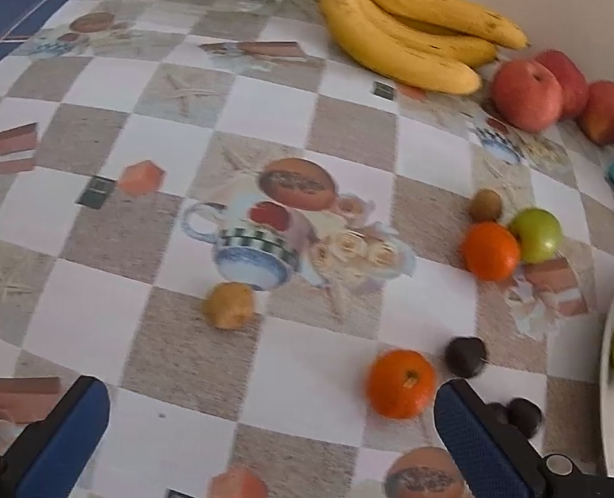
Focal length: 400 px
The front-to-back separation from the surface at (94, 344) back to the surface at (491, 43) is 0.15 m.
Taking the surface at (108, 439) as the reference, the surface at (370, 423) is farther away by 0.03 m.
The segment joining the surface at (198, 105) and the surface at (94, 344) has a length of 0.19 m.
